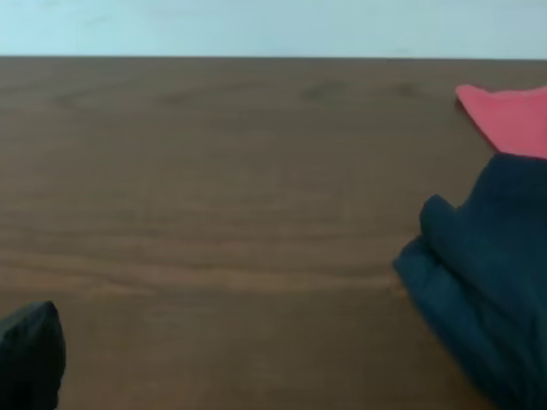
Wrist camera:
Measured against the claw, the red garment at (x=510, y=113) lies right.
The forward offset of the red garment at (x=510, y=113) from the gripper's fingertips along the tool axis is 40.0cm.
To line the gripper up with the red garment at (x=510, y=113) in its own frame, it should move 16.6cm right and 11.3cm down.
